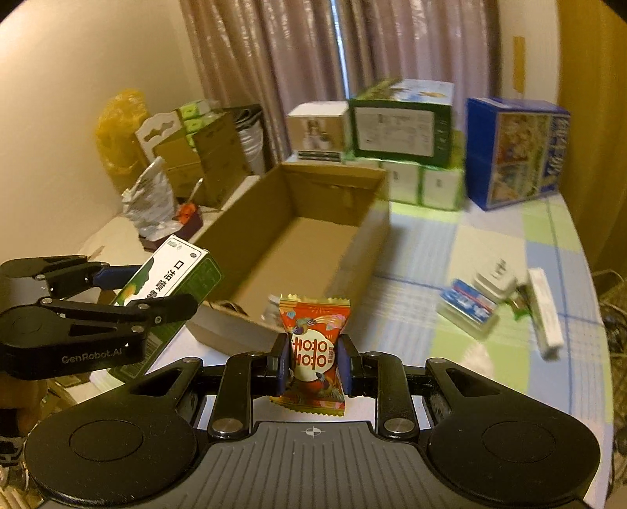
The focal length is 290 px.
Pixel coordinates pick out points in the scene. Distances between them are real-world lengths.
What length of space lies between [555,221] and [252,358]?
697 millimetres

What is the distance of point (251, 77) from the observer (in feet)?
4.880

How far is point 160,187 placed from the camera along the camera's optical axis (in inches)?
44.72

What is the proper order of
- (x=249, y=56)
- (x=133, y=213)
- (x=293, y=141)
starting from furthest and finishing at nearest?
(x=249, y=56), (x=133, y=213), (x=293, y=141)

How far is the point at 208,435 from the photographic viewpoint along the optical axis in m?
0.054

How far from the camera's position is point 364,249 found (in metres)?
0.391

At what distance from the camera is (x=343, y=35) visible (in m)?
1.121

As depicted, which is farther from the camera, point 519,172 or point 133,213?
point 133,213

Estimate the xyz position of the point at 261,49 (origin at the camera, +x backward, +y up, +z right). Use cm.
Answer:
(-131.1, 127.0, -29.8)

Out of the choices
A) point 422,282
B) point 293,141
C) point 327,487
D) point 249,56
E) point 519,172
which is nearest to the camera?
point 327,487

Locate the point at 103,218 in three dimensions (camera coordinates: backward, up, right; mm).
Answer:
(-1419, 317, -1262)

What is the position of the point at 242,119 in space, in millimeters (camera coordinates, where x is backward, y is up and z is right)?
(-1467, 854, -399)

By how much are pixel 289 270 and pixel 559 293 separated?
0.481 metres

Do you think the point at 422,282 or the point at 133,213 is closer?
the point at 422,282

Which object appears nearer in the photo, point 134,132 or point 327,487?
point 327,487

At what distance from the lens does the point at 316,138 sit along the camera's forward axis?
61.8 centimetres

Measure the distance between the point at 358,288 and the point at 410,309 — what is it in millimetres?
86

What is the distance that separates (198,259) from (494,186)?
0.568 m

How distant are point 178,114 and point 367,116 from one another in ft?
4.510

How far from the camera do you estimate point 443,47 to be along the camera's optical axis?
3.331ft

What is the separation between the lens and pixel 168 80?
4.908 feet

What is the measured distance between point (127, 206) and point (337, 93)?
4.009ft

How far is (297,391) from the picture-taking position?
134 millimetres
